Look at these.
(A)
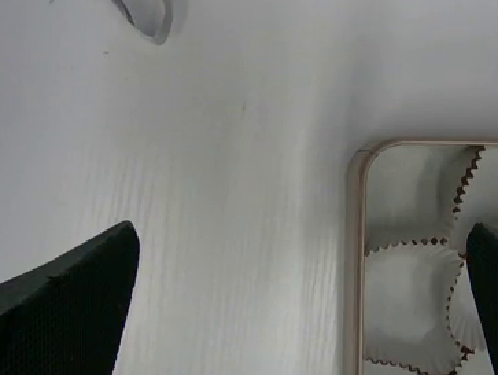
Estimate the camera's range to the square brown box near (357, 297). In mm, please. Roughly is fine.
279
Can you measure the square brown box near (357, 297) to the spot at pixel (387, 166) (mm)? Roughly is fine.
79
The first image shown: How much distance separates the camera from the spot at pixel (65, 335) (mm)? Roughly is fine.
110
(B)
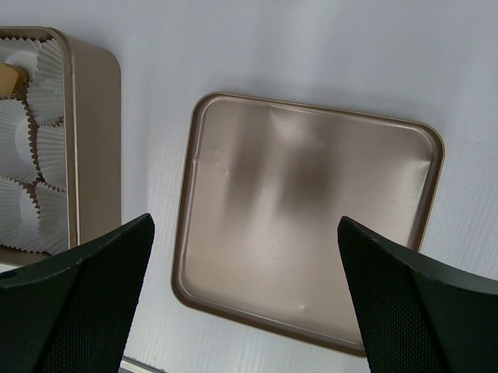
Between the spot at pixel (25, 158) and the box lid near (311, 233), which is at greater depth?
spot at pixel (25, 158)
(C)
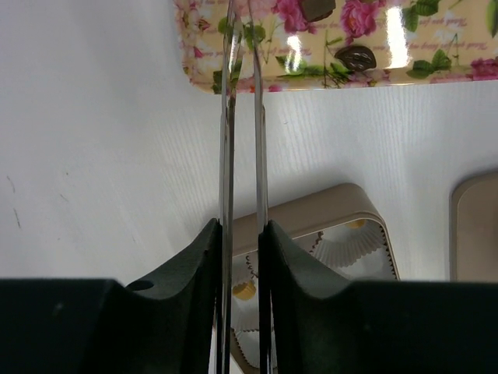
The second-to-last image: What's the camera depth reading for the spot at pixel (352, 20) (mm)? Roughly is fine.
213
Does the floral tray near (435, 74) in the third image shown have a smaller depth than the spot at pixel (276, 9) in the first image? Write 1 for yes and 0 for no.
1
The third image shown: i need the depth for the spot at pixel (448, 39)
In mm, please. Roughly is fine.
232
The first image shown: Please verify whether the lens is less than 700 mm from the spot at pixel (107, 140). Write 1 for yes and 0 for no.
1
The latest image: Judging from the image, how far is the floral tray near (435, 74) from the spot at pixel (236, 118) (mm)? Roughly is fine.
163
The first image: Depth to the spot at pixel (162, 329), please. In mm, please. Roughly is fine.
328
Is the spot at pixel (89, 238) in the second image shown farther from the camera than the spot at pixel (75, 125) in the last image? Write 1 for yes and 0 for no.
0
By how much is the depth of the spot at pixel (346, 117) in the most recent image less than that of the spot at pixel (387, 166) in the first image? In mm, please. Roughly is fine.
44
